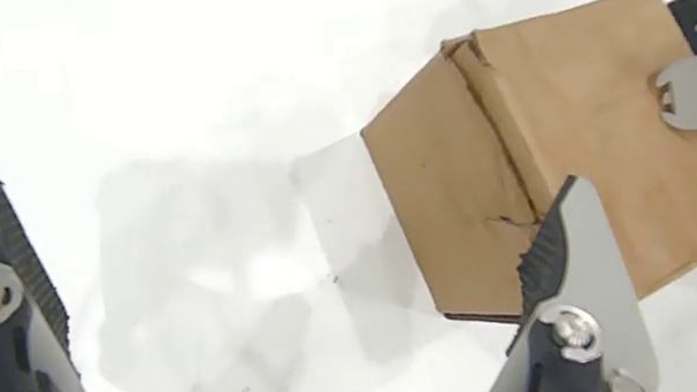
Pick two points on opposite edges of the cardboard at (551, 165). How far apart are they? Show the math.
Real span ≈ 9.3 cm
Edges: (403, 231), (660, 118)
Apparent span = √((660 - 403)² + (231 - 118)²) = 281 px
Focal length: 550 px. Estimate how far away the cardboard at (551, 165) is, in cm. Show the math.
Depth = focal length × real span / apparent span = 550 × 9.3 / 281 = 18.2 cm
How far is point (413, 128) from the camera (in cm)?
19.0
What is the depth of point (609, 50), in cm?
16.2
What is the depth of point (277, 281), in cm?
20.8
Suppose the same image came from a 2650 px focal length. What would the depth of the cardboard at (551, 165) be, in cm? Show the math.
Depth = focal length × real span / apparent span = 2650 × 9.3 / 281 = 87.7 cm
